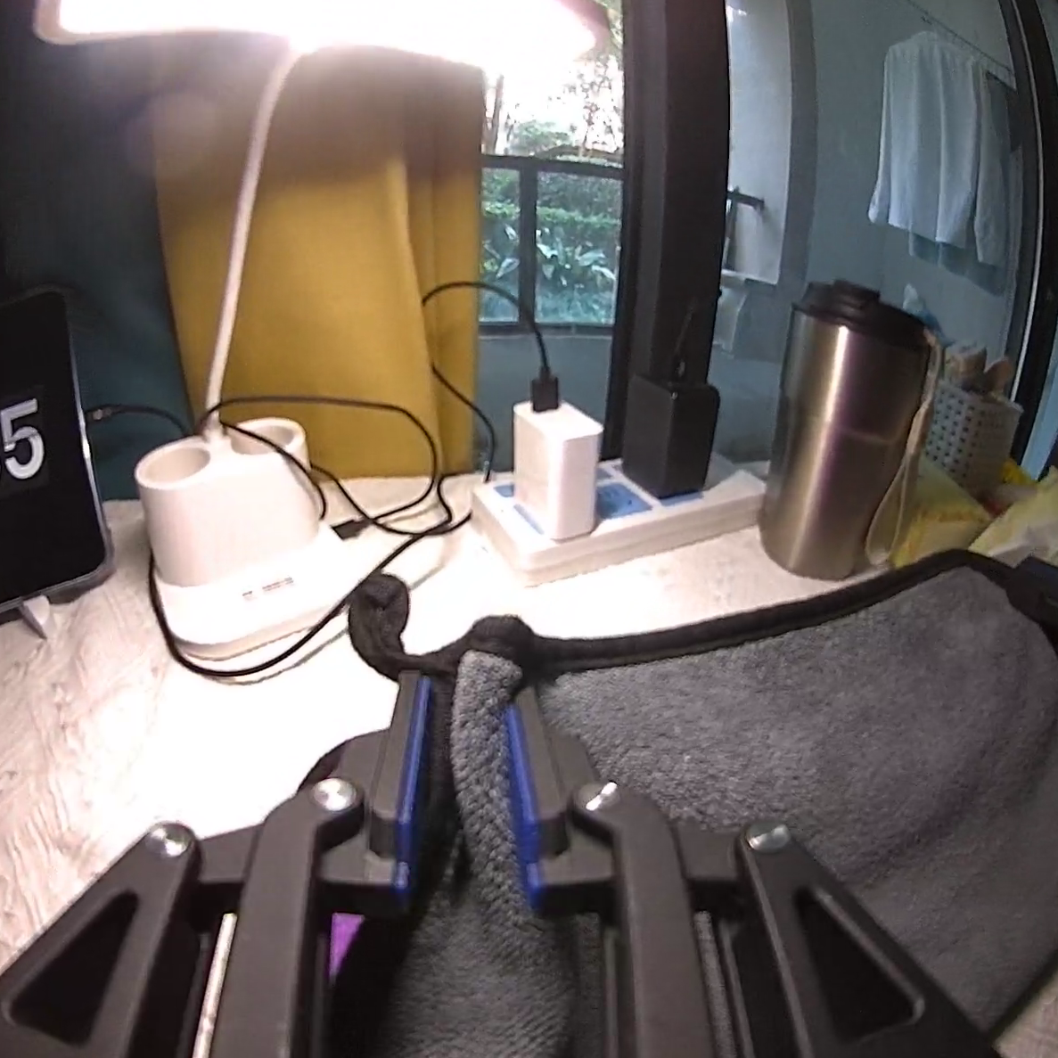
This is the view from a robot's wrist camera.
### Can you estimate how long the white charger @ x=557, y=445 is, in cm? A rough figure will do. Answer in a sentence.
Judging from the image, the white charger @ x=557, y=445 is about 7 cm long.

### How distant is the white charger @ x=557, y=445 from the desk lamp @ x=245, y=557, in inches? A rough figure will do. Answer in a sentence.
The straight-line distance between the desk lamp @ x=245, y=557 and the white charger @ x=557, y=445 is 6 in.

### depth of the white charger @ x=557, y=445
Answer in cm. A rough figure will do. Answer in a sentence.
From the lens, the white charger @ x=557, y=445 is about 24 cm away.

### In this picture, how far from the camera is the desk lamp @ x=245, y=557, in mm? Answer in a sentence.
In this image, the depth of the desk lamp @ x=245, y=557 is roughly 259 mm.

